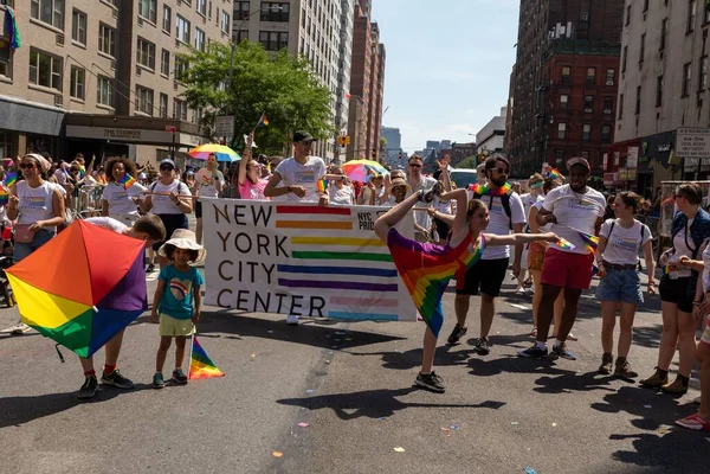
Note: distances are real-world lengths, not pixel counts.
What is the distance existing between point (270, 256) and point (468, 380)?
318 centimetres

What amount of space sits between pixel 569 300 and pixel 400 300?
195 centimetres

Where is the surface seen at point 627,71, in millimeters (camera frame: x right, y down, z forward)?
(17883, -10823, 48844)

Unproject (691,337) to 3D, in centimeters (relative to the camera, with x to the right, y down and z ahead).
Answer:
(308, 91, 682)

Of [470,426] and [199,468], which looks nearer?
[199,468]

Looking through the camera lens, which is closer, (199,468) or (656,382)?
(199,468)

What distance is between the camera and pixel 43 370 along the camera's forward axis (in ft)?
21.3

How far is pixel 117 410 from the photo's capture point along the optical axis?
17.9ft

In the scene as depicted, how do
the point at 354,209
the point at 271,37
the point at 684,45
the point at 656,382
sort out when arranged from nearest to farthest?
1. the point at 656,382
2. the point at 354,209
3. the point at 684,45
4. the point at 271,37

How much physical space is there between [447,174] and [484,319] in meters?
3.26

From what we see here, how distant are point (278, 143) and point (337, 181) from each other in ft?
129

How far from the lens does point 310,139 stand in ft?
28.3

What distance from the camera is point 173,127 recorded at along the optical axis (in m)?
38.8

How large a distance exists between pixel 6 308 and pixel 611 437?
7607 millimetres

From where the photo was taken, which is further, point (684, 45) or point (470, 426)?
point (684, 45)

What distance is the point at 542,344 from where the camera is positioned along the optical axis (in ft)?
26.2

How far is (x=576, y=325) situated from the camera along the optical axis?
1046cm

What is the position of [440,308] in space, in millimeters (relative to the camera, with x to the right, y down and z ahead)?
(753, 628, 6535)

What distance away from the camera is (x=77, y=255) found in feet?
18.9

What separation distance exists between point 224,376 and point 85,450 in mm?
1962

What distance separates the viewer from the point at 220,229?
30.1 feet

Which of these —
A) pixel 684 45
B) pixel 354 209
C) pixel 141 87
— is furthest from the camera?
pixel 141 87

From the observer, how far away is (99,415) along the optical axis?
5.34 metres
